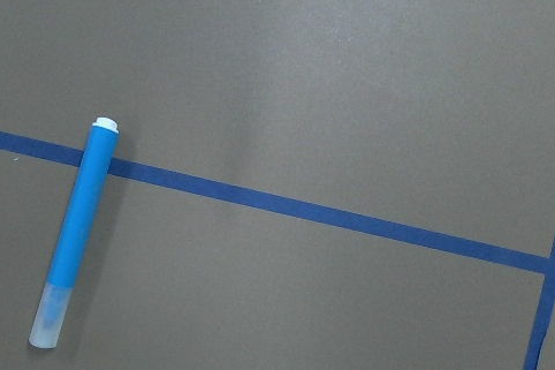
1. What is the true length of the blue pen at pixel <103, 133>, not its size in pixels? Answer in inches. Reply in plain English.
The object referred to as the blue pen at pixel <103, 133> is roughly 5 inches long.
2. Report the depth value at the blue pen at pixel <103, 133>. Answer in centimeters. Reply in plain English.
From the viewpoint of this photo, the blue pen at pixel <103, 133> is 30 centimeters away.
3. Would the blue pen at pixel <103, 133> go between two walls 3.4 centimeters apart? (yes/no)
yes
